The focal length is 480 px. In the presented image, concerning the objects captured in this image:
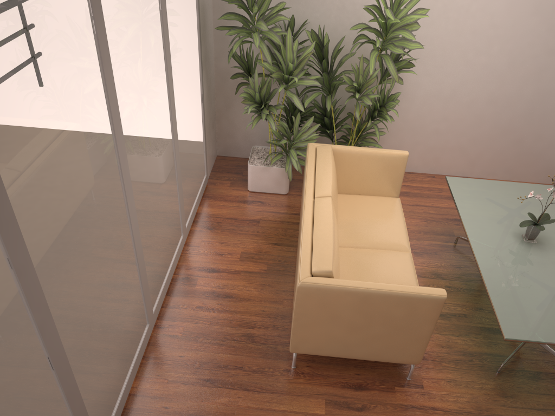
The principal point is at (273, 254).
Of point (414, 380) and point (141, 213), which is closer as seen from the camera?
point (141, 213)

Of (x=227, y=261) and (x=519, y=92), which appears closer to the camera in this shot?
(x=227, y=261)

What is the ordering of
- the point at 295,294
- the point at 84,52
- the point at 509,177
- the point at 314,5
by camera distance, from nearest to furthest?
the point at 84,52, the point at 295,294, the point at 314,5, the point at 509,177

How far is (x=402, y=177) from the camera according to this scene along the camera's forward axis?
4.14 meters

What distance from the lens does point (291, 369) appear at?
10.7ft

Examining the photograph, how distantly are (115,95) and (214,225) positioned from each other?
2.17m

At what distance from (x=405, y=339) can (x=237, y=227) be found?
204 cm

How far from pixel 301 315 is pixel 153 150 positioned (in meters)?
1.41

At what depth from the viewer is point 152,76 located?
293cm

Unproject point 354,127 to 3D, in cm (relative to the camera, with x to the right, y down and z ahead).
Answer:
(86, -136, 512)

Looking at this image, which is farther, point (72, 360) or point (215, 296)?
point (215, 296)

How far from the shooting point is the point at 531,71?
4.60 metres

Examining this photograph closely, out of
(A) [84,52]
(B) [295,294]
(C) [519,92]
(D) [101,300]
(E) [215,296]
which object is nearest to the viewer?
(A) [84,52]

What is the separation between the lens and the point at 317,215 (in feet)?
10.6

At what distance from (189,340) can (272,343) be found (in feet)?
1.95

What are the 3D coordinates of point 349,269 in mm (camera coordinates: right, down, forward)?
(542, 108, 3444)

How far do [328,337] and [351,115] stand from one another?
2540 mm

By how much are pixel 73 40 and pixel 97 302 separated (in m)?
1.20

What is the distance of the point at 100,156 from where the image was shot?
2278mm

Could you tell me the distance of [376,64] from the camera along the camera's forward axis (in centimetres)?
468

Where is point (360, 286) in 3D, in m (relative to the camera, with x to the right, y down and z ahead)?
(0.49, 0.19, 2.75)

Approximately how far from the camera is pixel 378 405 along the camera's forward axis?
3067 mm

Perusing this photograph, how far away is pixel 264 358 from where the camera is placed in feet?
10.9
